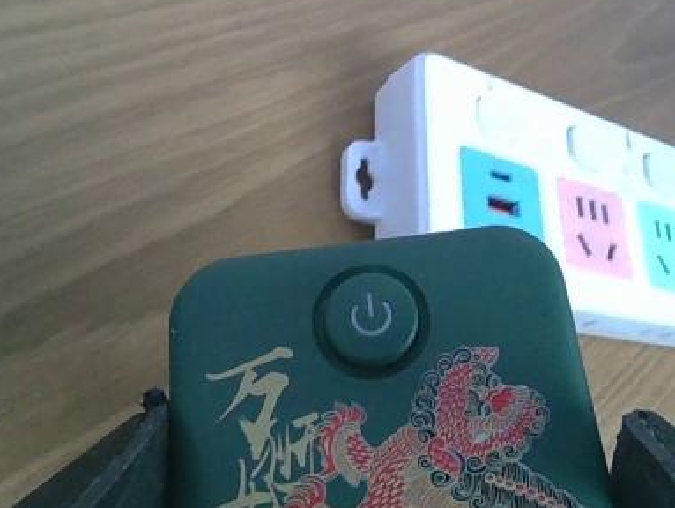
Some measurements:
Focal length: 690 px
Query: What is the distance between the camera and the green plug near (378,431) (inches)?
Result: 3.5 inches, roughly.
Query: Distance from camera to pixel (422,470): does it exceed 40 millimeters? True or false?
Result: true
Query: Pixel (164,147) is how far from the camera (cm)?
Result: I'd estimate 19.9 centimeters.
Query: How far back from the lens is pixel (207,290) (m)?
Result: It's roughly 0.096 meters from the lens.
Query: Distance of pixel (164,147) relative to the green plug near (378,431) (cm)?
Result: About 13.4 centimeters apart.
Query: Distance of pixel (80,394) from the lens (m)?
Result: Depth: 0.170 meters.
